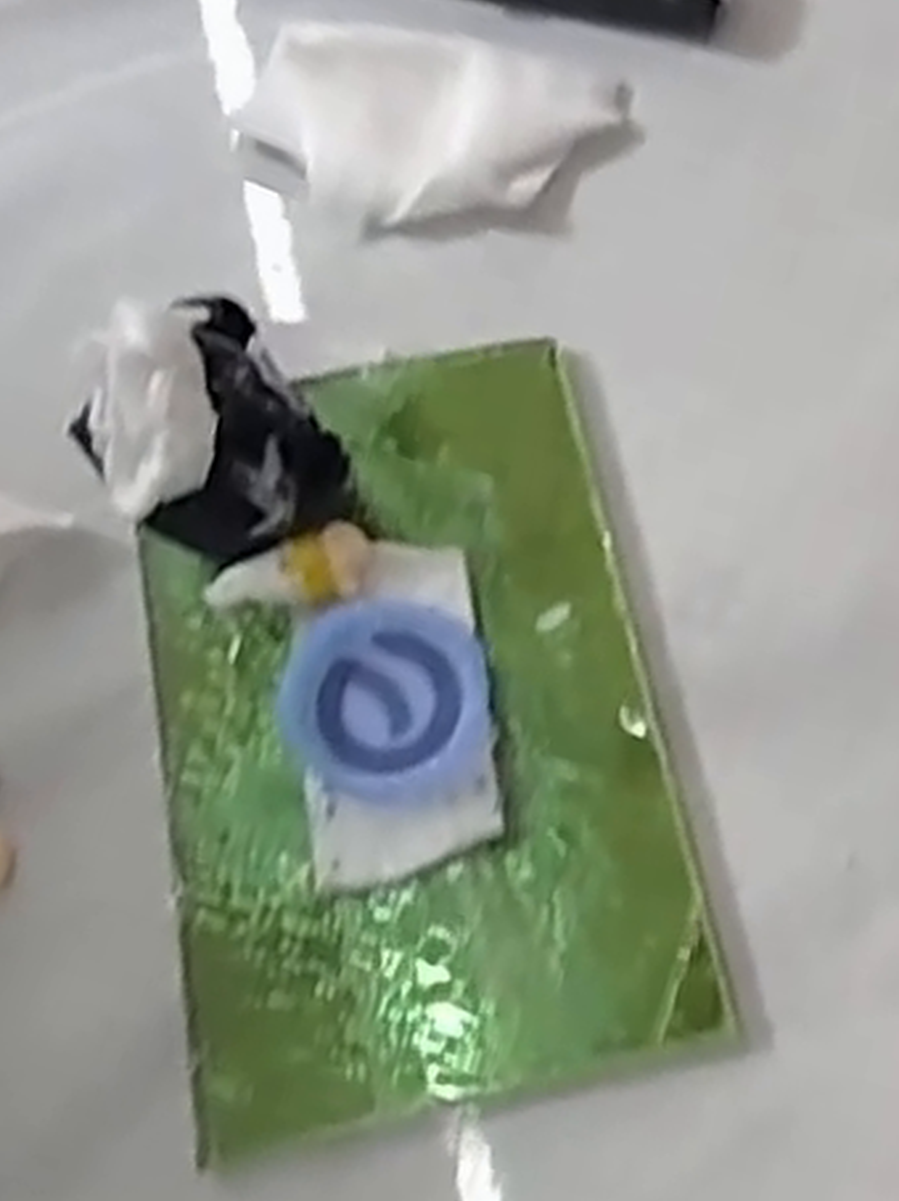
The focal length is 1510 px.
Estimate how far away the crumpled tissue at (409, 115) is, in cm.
23.0
